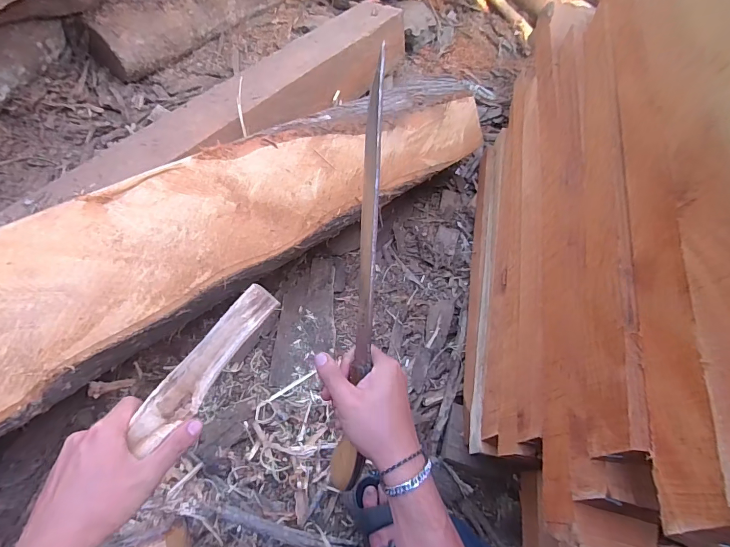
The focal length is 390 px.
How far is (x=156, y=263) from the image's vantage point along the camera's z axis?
701 mm

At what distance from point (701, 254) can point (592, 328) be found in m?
0.15

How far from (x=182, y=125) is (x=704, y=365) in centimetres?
119.2

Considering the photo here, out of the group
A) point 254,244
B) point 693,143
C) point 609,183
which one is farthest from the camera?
point 254,244

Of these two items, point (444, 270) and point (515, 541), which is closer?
point (515, 541)

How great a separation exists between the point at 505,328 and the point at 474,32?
169.0 cm

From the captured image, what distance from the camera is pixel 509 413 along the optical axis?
661 millimetres

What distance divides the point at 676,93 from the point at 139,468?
2.492ft

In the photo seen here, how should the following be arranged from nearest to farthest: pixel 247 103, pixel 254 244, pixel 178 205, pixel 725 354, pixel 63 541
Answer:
pixel 63 541
pixel 725 354
pixel 178 205
pixel 254 244
pixel 247 103

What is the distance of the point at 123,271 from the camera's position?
0.67 m

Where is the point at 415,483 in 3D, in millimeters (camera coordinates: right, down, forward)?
(42, 175, 322)

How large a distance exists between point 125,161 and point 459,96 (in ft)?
3.08

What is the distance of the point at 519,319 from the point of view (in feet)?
2.41

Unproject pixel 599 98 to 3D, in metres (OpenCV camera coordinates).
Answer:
(0.437, -0.326, 0.719)

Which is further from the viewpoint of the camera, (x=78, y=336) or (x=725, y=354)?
(x=78, y=336)

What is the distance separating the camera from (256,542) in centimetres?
76.6

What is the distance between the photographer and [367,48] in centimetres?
135.2

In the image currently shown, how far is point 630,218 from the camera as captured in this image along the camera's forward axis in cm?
51.7

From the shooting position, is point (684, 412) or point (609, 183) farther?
point (609, 183)

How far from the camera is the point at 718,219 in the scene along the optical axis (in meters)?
0.39

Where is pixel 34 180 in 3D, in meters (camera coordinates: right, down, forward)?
(-0.922, -0.259, 1.078)

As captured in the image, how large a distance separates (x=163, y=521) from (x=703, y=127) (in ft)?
3.49

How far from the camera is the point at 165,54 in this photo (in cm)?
130.0
